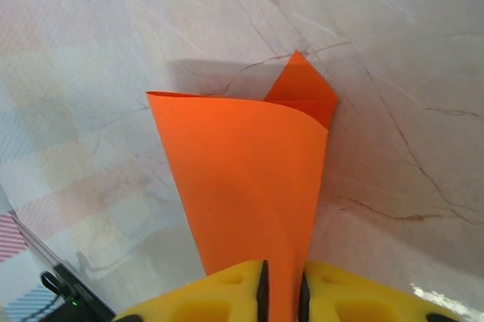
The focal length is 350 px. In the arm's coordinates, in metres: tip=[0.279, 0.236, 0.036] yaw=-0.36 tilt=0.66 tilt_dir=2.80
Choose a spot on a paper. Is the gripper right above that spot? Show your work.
Paper: at (244, 157)
Where the gripper would land: (334, 223)
Offset right in the image ≈ -0.032 m
Offset up in the image ≈ 0.018 m
Image right, in the arm's axes = (cos(yaw), sin(yaw)) = (cos(-0.36), sin(-0.36)) = (0.936, -0.352)
Image up, in the arm's axes = (-sin(yaw), cos(yaw)) = (0.352, 0.936)
Move = offset right × image right + offset up × image up = -0.032 × (0.936, -0.352) + 0.018 × (0.352, 0.936) = (-0.024, 0.028) m
Target = tip + move = (0.279, 0.236) + (-0.024, 0.028) = (0.255, 0.264) m
Distance to move = √((-0.024)² + 0.028²) = 0.037 m
Lined up (within 0.02 m)? 0.037 ≥ 0.02, so no
